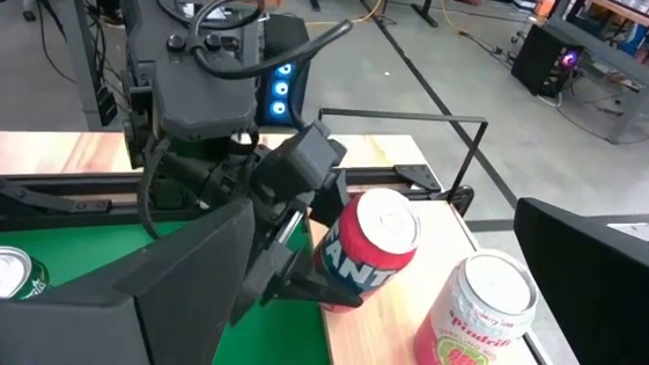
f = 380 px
What move do the gripper fingers need, in their own frame, to reach the red Fanta can at (371, 245)? Round it. Don't use digits. -> Left by zero centimetres; down by ten centimetres; forward by thirteen centimetres
What move do the gripper fingers need, in their own frame, to reach the pink-and-white can at (481, 307)? Round it. Don't use digits. -> Right by seven centimetres; down by thirteen centimetres; forward by eleven centimetres
